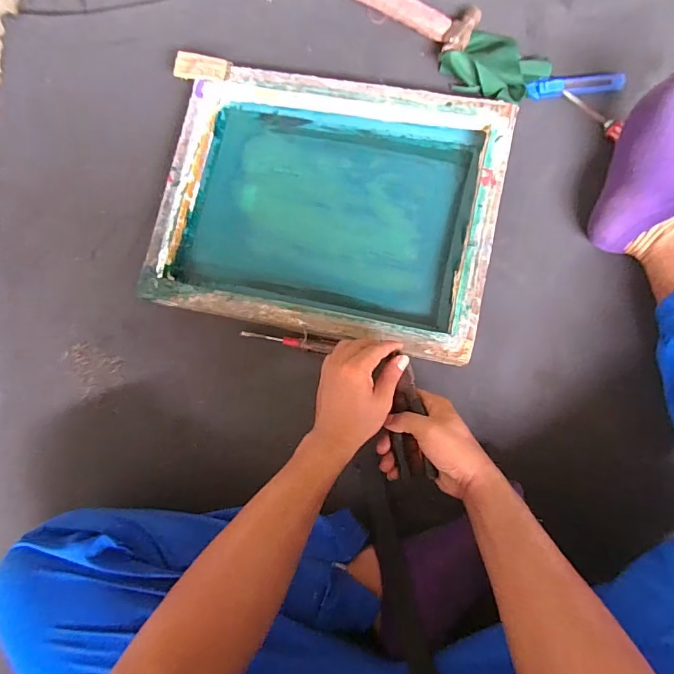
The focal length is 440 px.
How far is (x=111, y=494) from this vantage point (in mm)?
603

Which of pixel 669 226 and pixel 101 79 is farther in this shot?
pixel 101 79

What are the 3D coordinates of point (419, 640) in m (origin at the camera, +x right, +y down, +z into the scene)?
(0.088, 0.323, 0.472)

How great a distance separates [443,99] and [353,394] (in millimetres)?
425

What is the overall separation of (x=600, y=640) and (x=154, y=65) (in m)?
0.880

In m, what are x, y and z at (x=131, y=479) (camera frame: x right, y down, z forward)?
(-0.283, 0.197, 0.610)

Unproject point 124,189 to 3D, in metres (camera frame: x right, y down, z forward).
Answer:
(-0.318, -0.222, 0.664)

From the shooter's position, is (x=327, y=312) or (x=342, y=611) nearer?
(x=342, y=611)

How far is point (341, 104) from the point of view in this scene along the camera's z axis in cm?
63.8

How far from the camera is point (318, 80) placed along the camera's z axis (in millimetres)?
622

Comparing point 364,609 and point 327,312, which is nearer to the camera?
point 364,609

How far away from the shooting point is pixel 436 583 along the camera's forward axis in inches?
19.94

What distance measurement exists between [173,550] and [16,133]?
640 millimetres

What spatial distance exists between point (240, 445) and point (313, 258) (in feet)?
0.922

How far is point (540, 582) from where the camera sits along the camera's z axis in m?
0.391

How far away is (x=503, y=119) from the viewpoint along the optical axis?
0.591m

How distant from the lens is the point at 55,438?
609 millimetres

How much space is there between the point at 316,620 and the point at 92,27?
33.85 inches

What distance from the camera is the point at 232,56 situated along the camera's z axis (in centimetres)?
70.1

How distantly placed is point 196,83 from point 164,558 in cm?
63.0

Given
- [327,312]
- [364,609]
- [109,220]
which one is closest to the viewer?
[364,609]

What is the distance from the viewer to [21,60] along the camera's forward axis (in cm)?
66.2

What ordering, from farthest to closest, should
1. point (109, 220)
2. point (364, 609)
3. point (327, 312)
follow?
point (109, 220)
point (327, 312)
point (364, 609)
